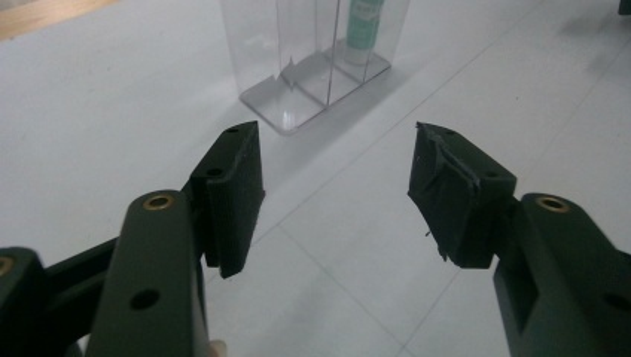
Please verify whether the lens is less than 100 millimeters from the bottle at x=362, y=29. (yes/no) No.
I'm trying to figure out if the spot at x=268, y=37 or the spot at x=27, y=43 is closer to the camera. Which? The spot at x=268, y=37 is in front.
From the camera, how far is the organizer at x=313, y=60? 206 millimeters from the camera.
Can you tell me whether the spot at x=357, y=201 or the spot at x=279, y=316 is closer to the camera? The spot at x=279, y=316, I think.
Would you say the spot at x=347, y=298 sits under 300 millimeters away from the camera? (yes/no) Yes.
